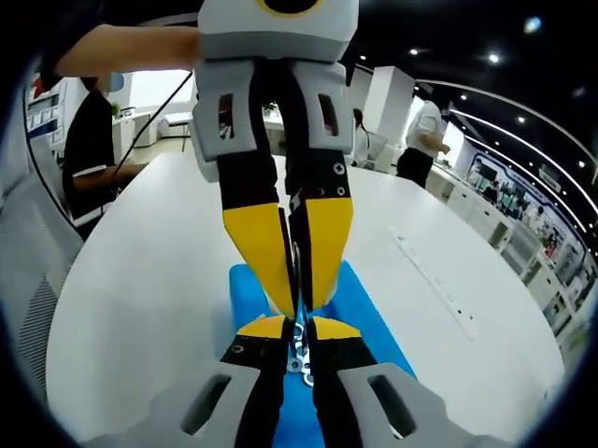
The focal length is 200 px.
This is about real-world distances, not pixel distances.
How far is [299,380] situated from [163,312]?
149 mm

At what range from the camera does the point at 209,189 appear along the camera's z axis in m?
0.38

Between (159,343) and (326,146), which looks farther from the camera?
(159,343)

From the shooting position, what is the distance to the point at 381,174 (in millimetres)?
853

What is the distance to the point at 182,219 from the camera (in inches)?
11.11

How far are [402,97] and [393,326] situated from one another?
4659 millimetres

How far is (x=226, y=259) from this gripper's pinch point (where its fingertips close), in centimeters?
15.3

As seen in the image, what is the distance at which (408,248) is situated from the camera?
0.36 metres

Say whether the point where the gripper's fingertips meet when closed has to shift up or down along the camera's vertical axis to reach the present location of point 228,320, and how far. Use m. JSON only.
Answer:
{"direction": "down", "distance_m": 0.030}

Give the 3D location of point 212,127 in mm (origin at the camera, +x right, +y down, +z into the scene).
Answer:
(-37, -43, 69)

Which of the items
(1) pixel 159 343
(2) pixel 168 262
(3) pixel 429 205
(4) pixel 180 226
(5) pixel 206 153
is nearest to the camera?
(5) pixel 206 153

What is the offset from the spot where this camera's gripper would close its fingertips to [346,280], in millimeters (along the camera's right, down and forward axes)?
(44, -8, 75)

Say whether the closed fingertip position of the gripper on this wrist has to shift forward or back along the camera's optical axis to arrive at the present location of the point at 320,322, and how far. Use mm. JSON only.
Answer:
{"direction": "back", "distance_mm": 29}

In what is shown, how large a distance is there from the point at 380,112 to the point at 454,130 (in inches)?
118.52

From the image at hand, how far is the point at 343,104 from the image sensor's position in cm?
8.4

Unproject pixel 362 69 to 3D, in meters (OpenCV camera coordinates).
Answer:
(1.441, -3.732, 3.330)

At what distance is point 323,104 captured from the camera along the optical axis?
0.08 metres

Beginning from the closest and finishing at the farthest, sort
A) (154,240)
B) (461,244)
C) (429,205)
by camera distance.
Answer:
(154,240) < (461,244) < (429,205)

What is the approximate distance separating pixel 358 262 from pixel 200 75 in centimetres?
29.5

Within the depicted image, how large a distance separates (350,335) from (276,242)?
56 millimetres

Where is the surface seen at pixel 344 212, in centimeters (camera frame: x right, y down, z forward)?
(1.8, -0.7, 7.9)

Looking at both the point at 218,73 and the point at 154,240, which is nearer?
the point at 218,73

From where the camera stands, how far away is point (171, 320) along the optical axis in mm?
152

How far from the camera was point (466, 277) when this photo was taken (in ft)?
1.04

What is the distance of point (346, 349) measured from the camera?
7.0cm

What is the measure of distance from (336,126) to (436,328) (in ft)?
0.94

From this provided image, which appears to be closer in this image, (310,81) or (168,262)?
(310,81)
